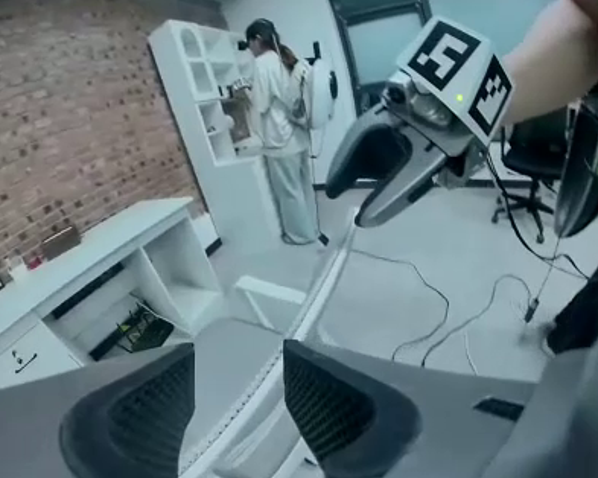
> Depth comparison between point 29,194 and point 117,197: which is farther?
point 117,197
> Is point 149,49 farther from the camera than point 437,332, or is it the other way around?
point 149,49
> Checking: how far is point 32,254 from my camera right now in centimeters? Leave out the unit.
67.9
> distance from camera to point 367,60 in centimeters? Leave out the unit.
210.4
